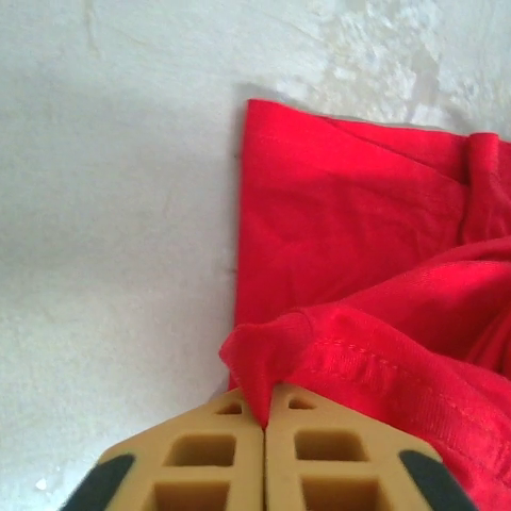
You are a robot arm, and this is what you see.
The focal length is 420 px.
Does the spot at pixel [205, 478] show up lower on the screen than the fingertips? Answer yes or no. Yes.
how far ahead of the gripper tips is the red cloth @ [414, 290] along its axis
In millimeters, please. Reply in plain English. The remaining forward travel before the fingers are even with the red cloth @ [414, 290] is 60 mm.
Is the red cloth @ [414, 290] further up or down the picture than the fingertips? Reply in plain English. The red cloth @ [414, 290] is further up in the picture.
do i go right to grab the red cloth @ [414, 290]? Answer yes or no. Yes.
